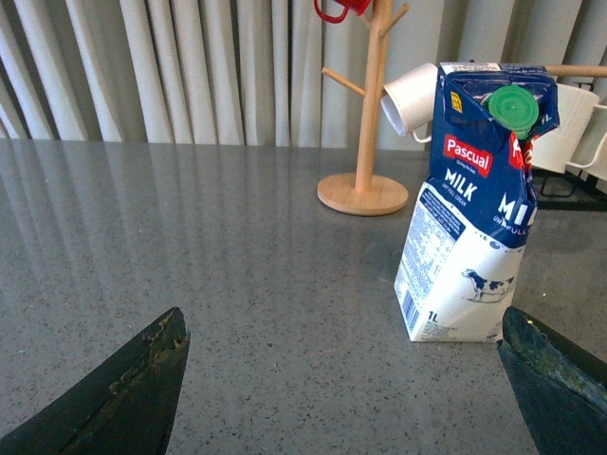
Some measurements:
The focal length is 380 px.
sensor-to-spot at pixel (x=164, y=345) distance (cm): 8.3
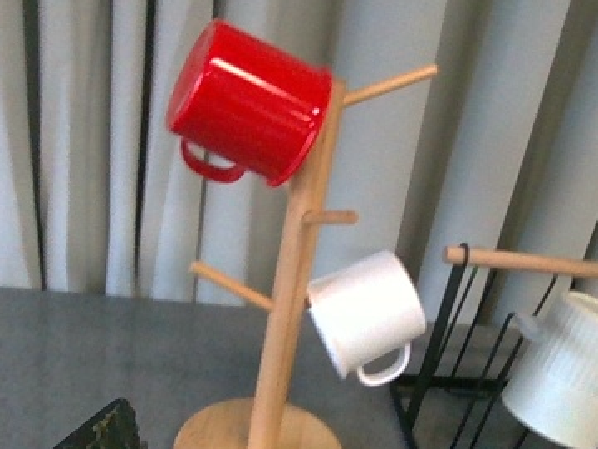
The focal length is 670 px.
sensor-to-spot at pixel (x=14, y=187) distance (cm): 61.9
